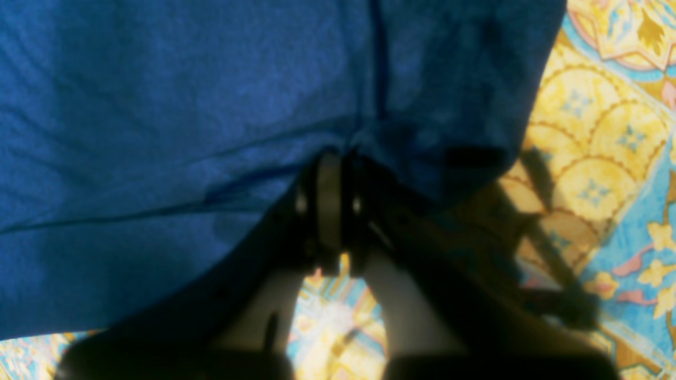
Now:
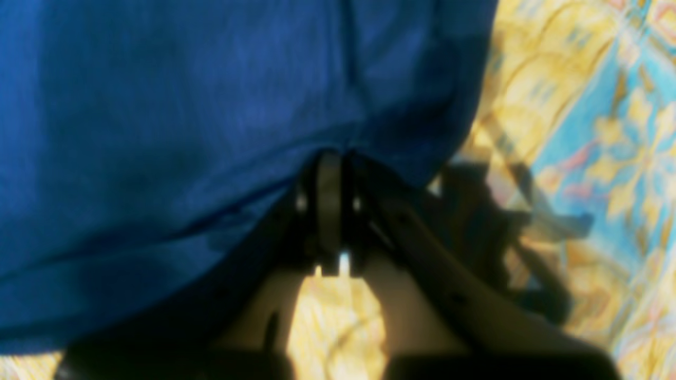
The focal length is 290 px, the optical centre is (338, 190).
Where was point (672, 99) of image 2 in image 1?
out of view
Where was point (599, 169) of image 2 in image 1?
[656, 271]
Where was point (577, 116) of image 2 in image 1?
[632, 215]
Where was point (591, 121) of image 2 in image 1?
[648, 220]
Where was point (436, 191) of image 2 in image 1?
hidden
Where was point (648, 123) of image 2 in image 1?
out of view
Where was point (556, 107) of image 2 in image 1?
[609, 205]
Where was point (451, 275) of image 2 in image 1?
on the gripper
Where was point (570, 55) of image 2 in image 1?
[625, 149]
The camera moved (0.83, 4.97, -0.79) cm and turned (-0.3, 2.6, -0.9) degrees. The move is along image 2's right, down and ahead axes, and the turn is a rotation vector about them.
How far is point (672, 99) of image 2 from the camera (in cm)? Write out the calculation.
In image 1: out of view, so can't triangulate
Depth ~ 13.7 cm
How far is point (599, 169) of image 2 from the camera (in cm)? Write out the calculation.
In image 1: (656, 271)
Lens distortion: too large to triangulate
Depth ~ 14.5 cm
